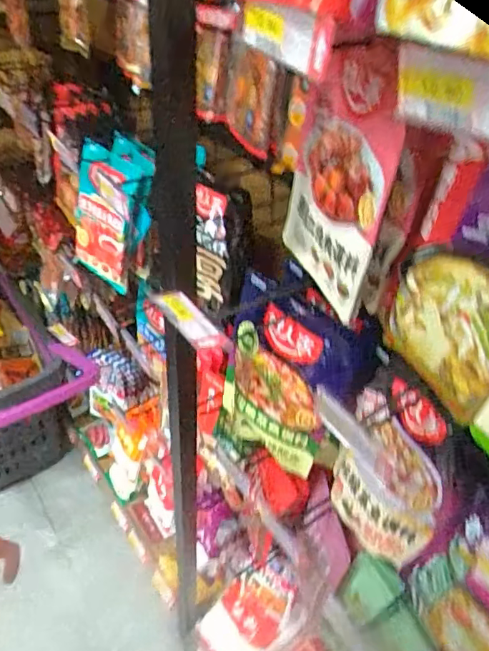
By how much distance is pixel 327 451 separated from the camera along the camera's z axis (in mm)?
744

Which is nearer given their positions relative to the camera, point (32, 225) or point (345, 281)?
point (345, 281)

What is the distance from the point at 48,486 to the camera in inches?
60.27

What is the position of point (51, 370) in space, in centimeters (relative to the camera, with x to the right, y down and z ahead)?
(-49.9, 11.8, 133.3)

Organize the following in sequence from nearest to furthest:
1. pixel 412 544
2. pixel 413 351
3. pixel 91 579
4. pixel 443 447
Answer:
pixel 413 351, pixel 443 447, pixel 412 544, pixel 91 579

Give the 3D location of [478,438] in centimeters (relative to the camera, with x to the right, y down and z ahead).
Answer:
(19.5, 9.5, 42.9)

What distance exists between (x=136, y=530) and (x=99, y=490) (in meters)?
0.170

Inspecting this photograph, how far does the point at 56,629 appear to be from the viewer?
1.336 m

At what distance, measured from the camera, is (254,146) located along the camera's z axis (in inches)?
30.70

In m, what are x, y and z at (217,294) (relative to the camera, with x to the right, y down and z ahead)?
(-0.049, -0.057, 0.936)

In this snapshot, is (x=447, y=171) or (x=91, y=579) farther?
(x=91, y=579)

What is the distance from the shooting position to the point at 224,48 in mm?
839

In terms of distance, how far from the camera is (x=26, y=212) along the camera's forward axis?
4.326ft

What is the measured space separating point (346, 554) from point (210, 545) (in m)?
0.403

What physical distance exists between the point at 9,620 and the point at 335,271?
1.371 meters

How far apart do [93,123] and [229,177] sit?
0.308 meters

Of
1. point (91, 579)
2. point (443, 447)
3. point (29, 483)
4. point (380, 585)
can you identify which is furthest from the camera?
point (29, 483)

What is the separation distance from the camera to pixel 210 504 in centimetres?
107.1

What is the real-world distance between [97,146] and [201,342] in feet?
1.847

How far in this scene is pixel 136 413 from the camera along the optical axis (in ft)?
4.099

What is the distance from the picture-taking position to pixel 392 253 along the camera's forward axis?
1.594ft

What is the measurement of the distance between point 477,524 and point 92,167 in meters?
0.802
